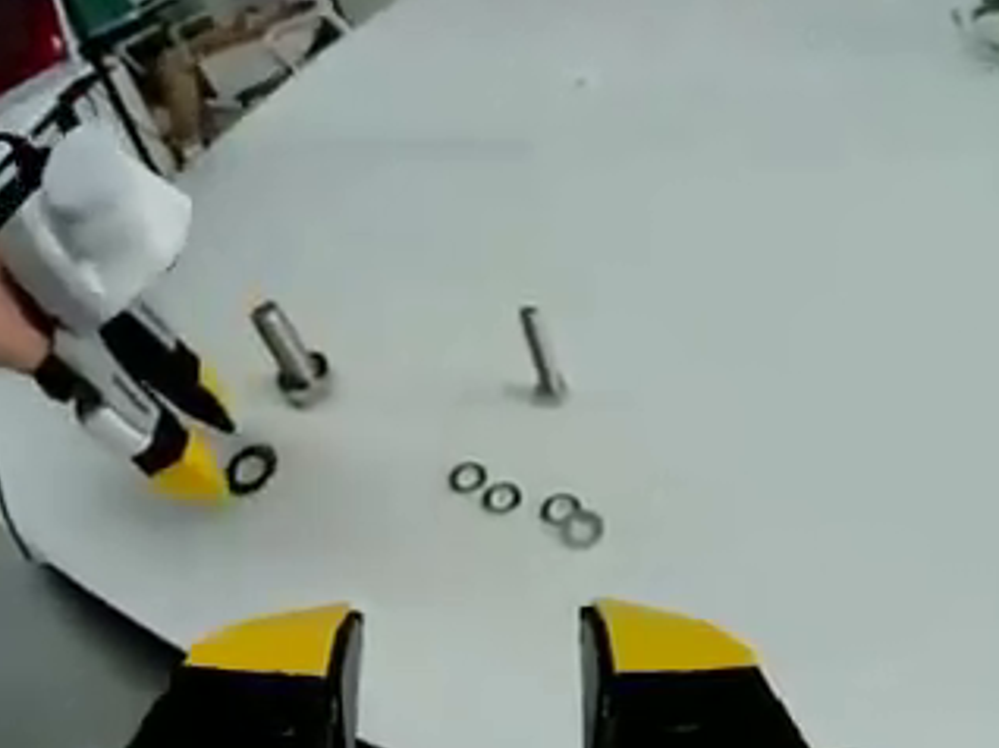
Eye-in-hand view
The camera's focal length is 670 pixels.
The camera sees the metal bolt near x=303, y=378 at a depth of 39.4 centimeters.
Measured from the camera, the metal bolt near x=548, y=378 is 34.2 centimeters away.
